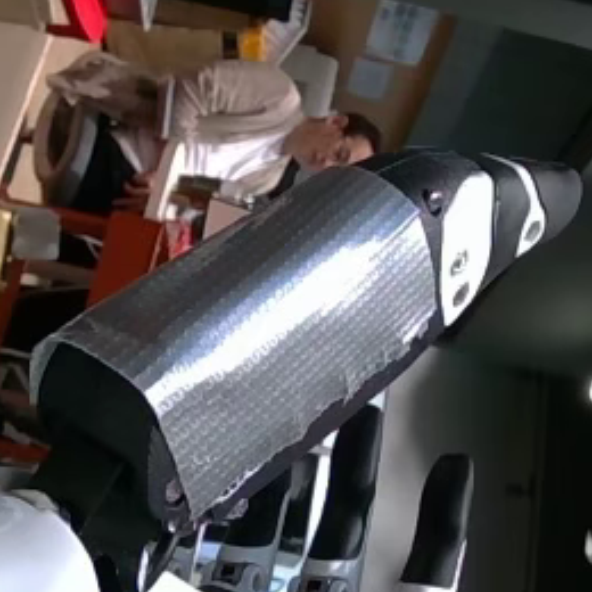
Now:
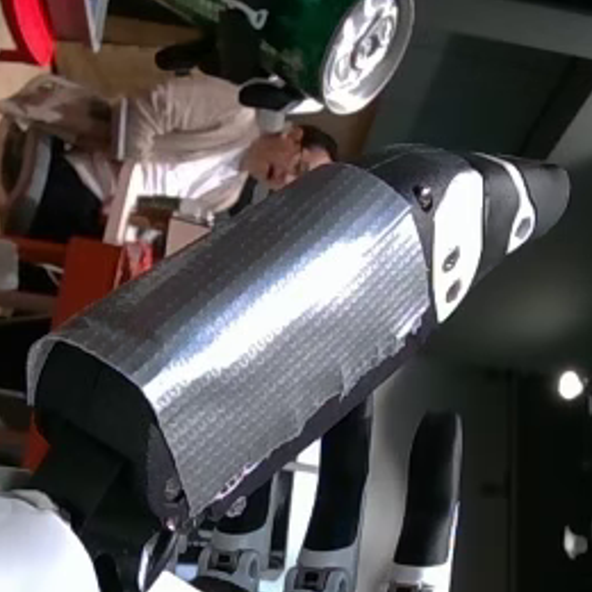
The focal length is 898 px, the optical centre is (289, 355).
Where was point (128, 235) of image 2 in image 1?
[168, 213]
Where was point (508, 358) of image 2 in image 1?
[540, 360]
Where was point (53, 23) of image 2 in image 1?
[106, 1]
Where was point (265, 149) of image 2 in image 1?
[308, 134]
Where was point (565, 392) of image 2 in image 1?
out of view
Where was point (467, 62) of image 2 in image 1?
[516, 59]
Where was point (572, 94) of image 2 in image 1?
out of view
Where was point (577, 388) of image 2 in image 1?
out of view
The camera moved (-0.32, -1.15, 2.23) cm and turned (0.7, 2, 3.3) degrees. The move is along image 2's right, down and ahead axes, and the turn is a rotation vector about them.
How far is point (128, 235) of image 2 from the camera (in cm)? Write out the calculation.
Match in image 1: (168, 213)
Lens distortion: small
Without the rotation = (168, 213) rotated by (-0.7, -2, -3.3) degrees = (128, 232)
Disparity in y = 232 - 235 = -3 px, too small to triangulate
Depth by eye ~ 196.9 cm
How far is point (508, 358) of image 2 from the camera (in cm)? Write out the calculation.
Match in image 1: (540, 360)
Lens distortion: small
Without the rotation = (540, 360) rotated by (-0.7, -2, -3.3) degrees = (507, 357)
Disparity in x = 507 - 508 = -1 px, too small to triangulate
Depth by eye ~ 597.8 cm
